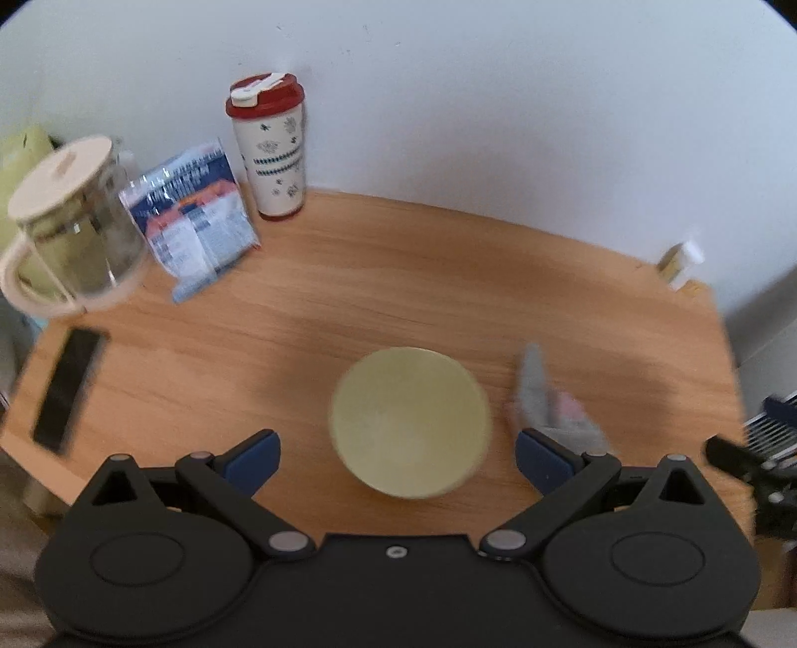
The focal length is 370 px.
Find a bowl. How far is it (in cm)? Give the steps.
Pixel: (410, 421)
Endpoints: (332, 398), (488, 448)
Apparent size = √((488 − 332)² + (448 − 398)²) = 164 px
Real size ≈ 12.0 cm
Distance = focal length × real size / apparent size = 370 × 12.0 / 164 = 27.1 cm
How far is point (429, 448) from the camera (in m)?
0.271
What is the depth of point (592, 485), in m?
0.077
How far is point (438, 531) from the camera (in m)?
0.280
